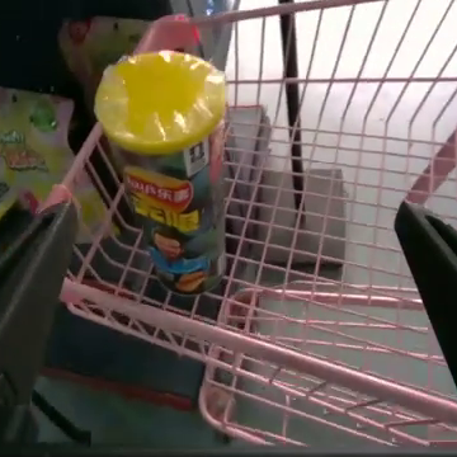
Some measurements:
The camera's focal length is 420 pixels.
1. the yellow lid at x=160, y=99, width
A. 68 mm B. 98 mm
A. 68 mm
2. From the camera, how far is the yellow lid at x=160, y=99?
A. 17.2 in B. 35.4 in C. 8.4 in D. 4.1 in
C. 8.4 in
